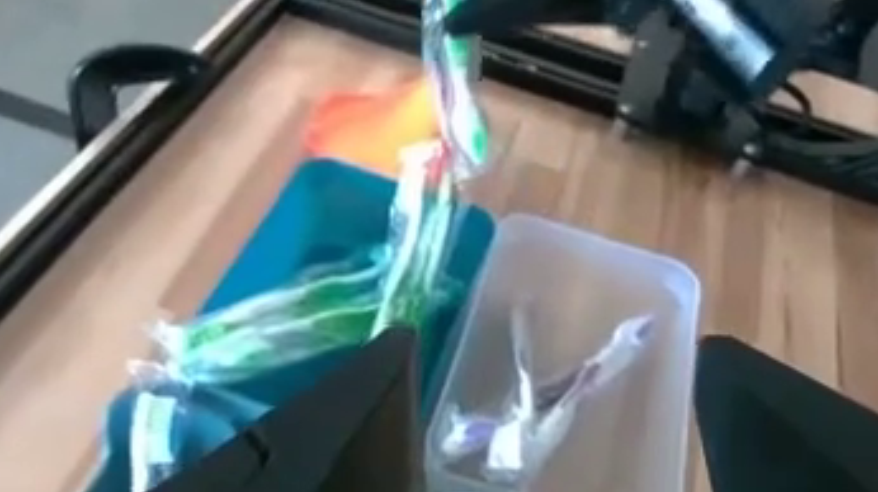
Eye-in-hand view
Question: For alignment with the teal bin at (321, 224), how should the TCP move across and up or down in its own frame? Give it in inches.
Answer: 4.7 left, then 4.6 down

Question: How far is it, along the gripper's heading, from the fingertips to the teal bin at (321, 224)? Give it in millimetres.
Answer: 404

